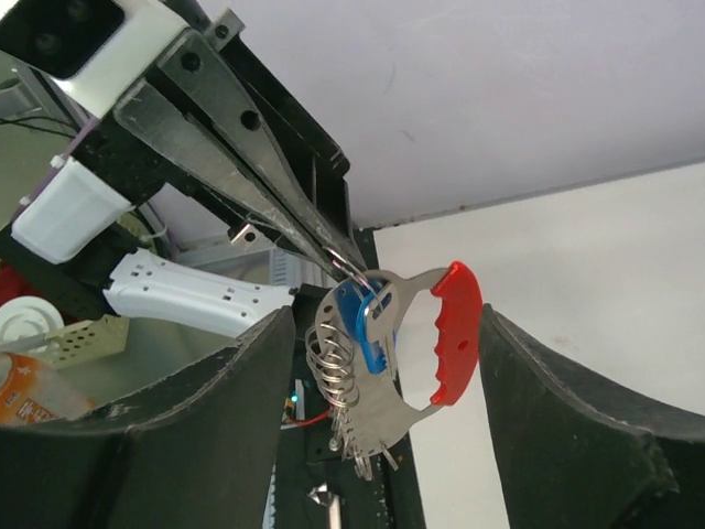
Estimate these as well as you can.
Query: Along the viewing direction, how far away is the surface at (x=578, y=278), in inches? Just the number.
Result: 24.2
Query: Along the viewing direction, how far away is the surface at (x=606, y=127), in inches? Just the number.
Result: 28.3
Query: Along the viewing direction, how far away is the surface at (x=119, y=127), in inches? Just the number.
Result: 8.3
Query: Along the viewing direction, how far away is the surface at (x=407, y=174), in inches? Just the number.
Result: 29.9
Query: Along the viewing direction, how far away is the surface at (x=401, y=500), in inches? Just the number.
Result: 19.1
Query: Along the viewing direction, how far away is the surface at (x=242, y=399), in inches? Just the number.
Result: 3.9
